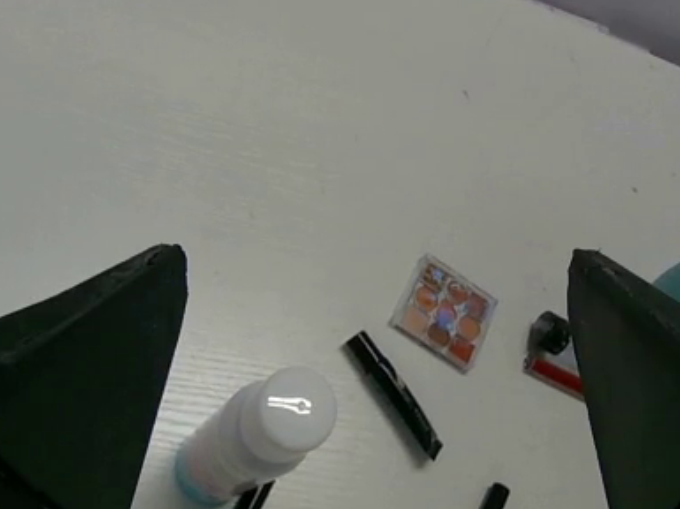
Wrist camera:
Prompt: How wide is the palette at x=444, y=310, so I know how far to open the claw?
Response: 71 mm

Prompt: please estimate depth for the black squeeze tube at x=362, y=349
Response: 476 mm

Prompt: If you stretched a string from the black squeeze tube at x=362, y=349 straight to the palette at x=444, y=310, how long would it be?
Response: 83 mm

